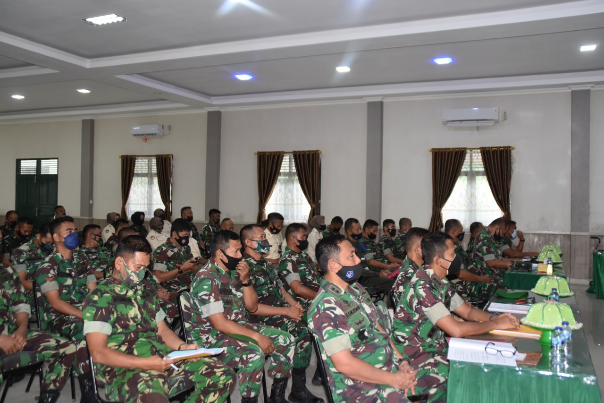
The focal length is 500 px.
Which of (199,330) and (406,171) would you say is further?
(406,171)

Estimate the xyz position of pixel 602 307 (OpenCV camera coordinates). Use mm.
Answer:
(4136, 1460, 6867)

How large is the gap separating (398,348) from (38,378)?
9.72 feet

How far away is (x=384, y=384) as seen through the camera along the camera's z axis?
2.26 m

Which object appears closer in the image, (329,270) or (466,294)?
(329,270)

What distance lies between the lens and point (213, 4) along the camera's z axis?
17.7ft

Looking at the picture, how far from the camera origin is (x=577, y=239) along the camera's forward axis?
8.48 m

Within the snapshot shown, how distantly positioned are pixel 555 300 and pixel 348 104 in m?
7.42

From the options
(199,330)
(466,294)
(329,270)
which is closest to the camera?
(329,270)

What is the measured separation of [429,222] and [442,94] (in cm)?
236

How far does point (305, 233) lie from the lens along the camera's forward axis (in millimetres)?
4406

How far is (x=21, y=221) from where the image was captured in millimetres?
6375

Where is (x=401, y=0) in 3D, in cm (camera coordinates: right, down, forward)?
(105, -210, 524)

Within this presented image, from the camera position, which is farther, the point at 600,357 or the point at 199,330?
the point at 600,357

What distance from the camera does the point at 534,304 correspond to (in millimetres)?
2797

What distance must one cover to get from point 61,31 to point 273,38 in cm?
268

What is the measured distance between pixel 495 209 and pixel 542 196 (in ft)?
2.65

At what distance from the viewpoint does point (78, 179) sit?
1238 cm

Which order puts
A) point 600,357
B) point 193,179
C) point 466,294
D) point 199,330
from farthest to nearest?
1. point 193,179
2. point 466,294
3. point 600,357
4. point 199,330

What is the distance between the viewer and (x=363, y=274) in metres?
6.15

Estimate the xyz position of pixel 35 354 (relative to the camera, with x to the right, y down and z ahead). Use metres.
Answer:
(-1.61, 0.92, 3.03)

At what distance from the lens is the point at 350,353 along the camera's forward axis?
219cm

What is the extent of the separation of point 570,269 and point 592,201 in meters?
1.22
